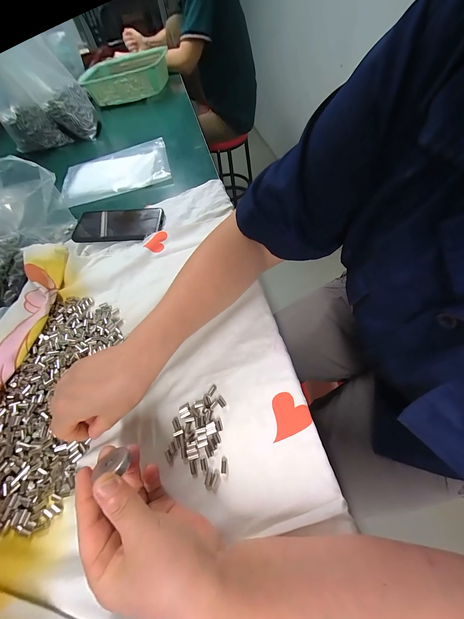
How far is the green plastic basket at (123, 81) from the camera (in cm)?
78.3
